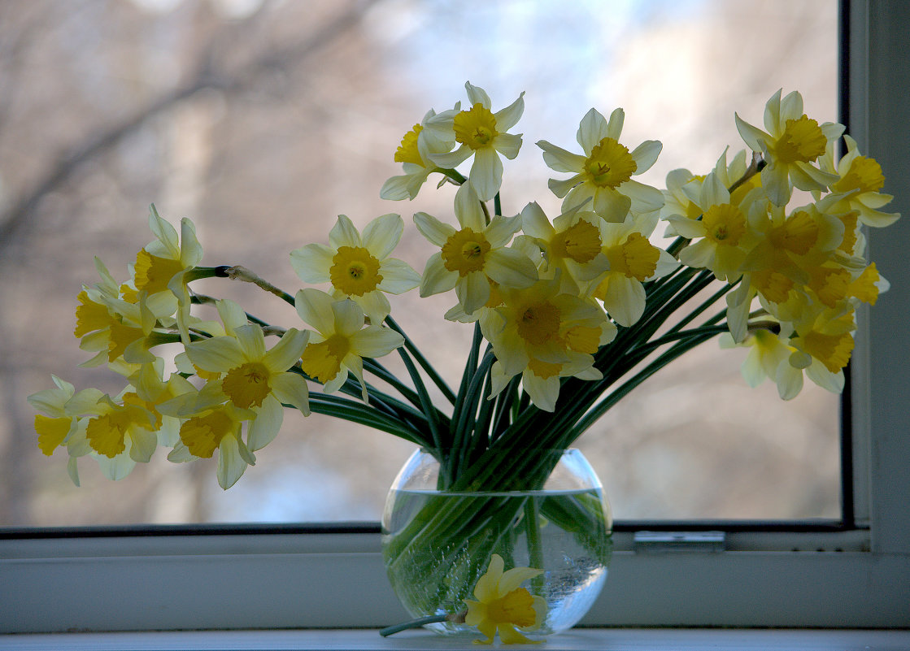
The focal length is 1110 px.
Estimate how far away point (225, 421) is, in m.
0.684
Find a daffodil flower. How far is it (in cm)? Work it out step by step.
Position in the image: (545, 338)
Endpoints: (494, 347), (614, 326)
Apparent span = sqrt((614 - 494)^2 + (347 - 326)^2) = 122 px
Actual span ≈ 7.4 cm
Depth = focal length * actual span / apparent span = 1110 * 7.4 / 122 = 67.3 cm
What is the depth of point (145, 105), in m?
1.009
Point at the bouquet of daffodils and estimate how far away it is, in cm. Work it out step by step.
Position in the image: (520, 318)
Endpoints: (36, 427), (895, 216)
Apparent span = sqrt((895 - 36)^2 + (427 - 216)^2) = 885 px
Actual span ≈ 56.5 cm
Depth = focal length * actual span / apparent span = 1110 * 56.5 / 885 = 70.9 cm
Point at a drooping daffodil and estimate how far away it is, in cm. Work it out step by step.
Position in the image: (252, 377)
Endpoints: (188, 345), (308, 407)
Apparent span = sqrt((308 - 188)^2 + (407 - 345)^2) = 135 px
Actual span ≈ 8.3 cm
Depth = focal length * actual span / apparent span = 1110 * 8.3 / 135 = 68.2 cm
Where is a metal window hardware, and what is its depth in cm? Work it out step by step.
Position in the image: (679, 541)
Endpoints: (633, 542), (725, 541)
Apparent span = sqrt((725 - 633)^2 + (542 - 541)^2) = 92 px
Actual span ≈ 7.6 cm
Depth = focal length * actual span / apparent span = 1110 * 7.6 / 92 = 91.7 cm
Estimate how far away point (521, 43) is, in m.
1.007
